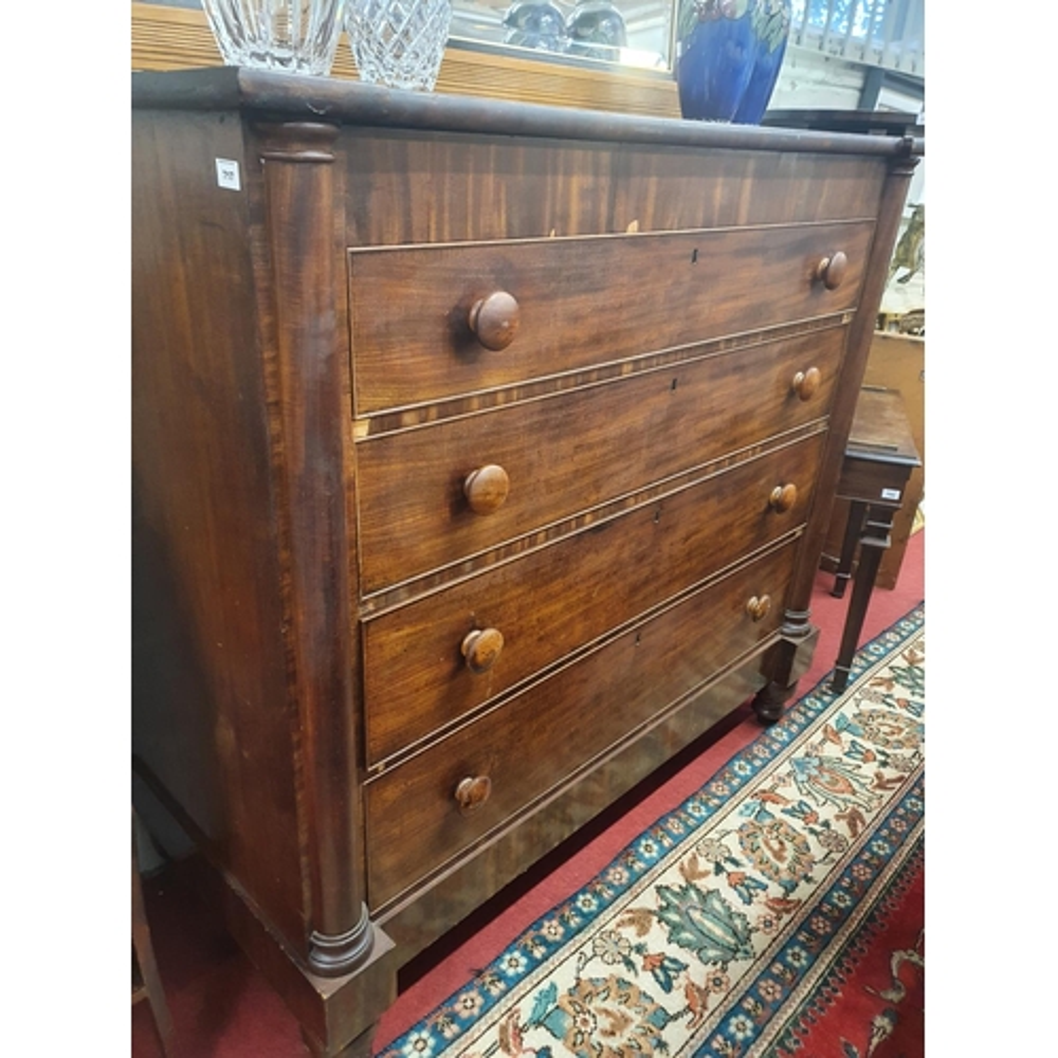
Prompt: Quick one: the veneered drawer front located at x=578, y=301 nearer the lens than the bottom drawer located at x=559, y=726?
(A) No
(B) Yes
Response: B

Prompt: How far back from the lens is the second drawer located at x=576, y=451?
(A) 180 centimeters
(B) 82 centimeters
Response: A

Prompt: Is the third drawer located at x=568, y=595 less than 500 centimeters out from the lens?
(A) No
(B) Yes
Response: B

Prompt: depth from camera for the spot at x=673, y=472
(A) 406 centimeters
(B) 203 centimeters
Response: B

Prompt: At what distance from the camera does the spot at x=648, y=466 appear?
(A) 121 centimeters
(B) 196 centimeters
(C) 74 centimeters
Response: B

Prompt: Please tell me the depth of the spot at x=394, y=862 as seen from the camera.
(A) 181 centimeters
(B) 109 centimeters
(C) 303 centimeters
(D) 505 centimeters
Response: A

